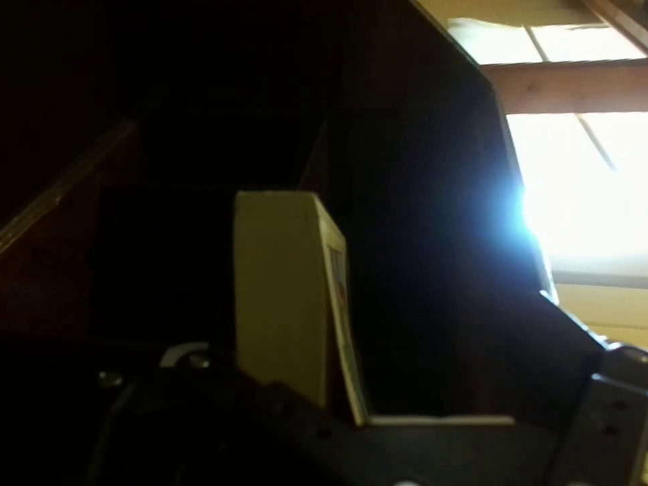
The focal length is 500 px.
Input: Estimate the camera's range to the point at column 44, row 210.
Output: 27.2 centimetres
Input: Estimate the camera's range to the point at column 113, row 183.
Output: 32.9 centimetres
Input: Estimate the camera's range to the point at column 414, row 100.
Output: 35.5 centimetres
